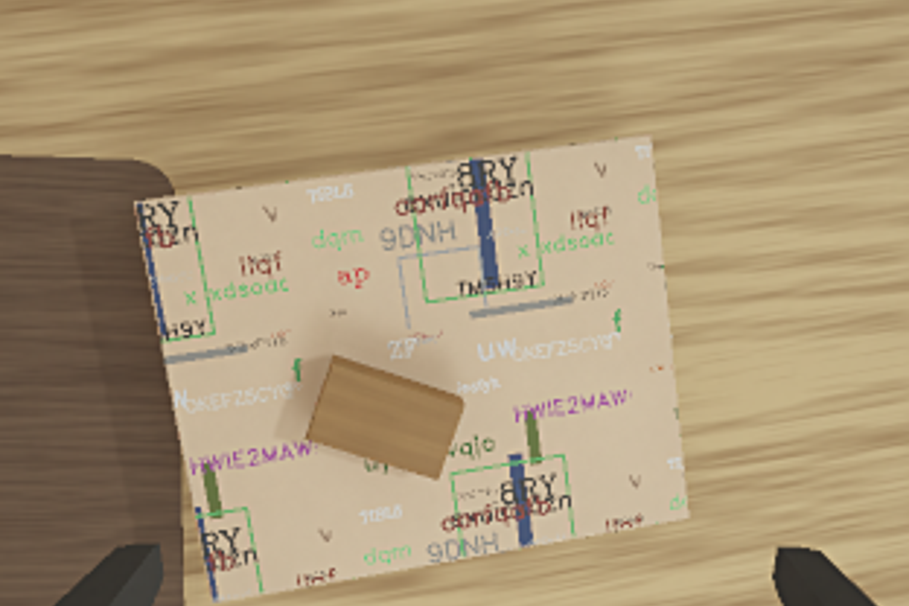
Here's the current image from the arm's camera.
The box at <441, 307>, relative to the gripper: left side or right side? From what I can see, left.
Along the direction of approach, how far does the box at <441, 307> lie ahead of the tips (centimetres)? The box at <441, 307>: 19.0 cm.
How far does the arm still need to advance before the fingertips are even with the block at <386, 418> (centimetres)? The block at <386, 418> is 16.4 cm ahead.
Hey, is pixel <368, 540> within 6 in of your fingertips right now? No
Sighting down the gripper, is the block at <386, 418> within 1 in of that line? No
